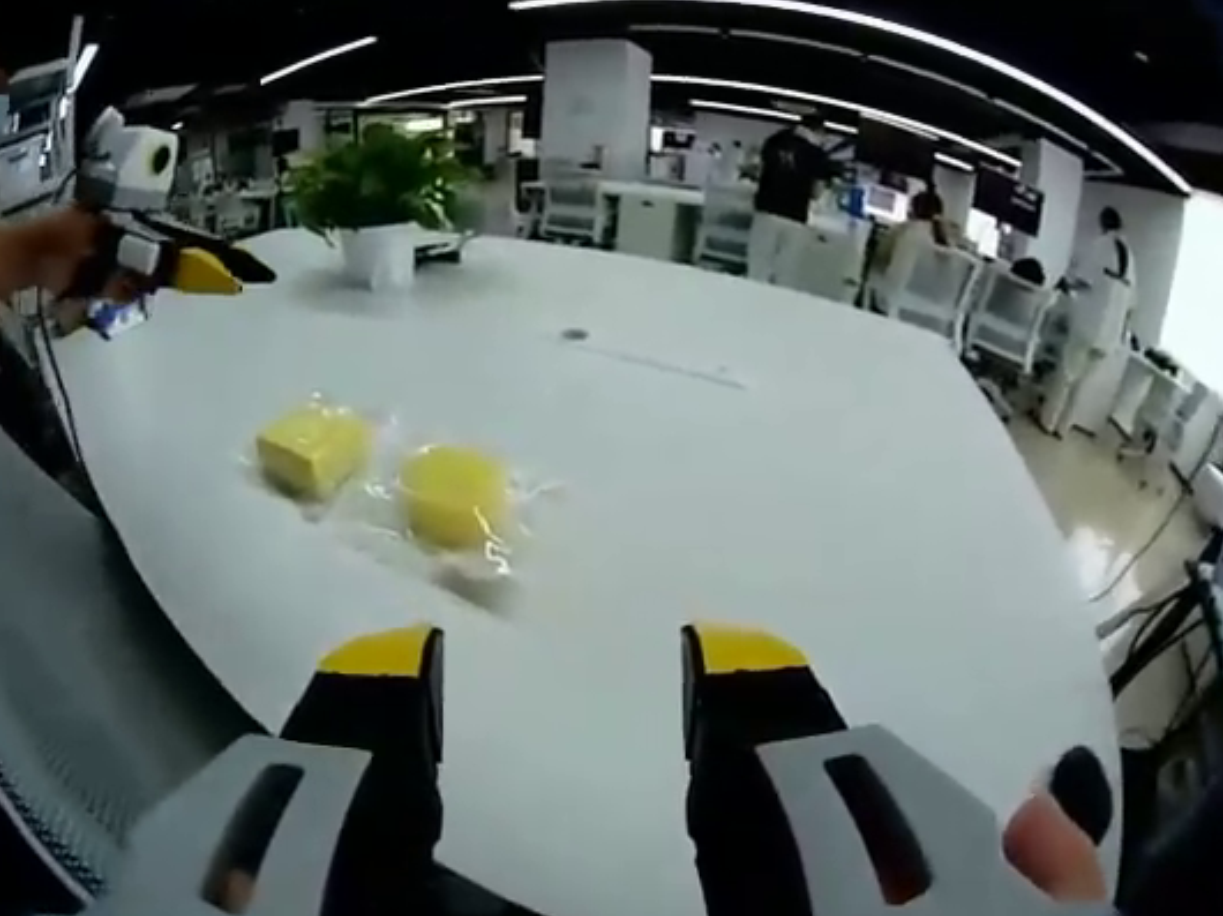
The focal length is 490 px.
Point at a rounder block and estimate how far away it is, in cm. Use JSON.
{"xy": [453, 494], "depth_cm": 33.1}
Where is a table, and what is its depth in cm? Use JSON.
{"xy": [811, 494], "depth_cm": 39.7}
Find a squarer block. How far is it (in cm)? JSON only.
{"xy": [314, 448], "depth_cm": 36.6}
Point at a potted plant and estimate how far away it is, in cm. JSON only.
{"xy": [379, 183], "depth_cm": 73.9}
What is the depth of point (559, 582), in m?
0.315
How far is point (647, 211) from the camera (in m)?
3.032
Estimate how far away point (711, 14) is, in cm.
347.9
